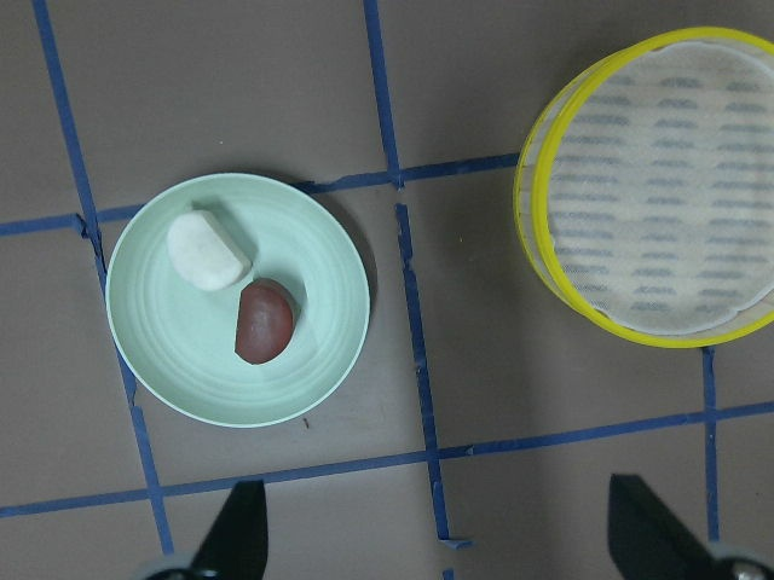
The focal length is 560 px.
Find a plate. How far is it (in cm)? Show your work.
Position in the image: (173, 329)
Opposite edges: (144, 207), (330, 393)
Size in the image = √((330 − 144)² + (393 − 207)²) = 263 px
True size ≈ 19.9 cm
Depth = focal length × true size ÷ size in the image = 560 × 19.9 ÷ 263 = 42.4 cm
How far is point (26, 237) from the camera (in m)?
0.442
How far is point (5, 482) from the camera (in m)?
0.480
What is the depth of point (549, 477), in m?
0.491
